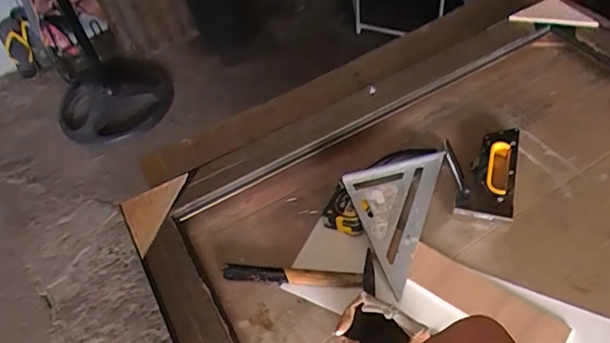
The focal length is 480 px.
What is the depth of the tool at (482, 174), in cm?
71.7
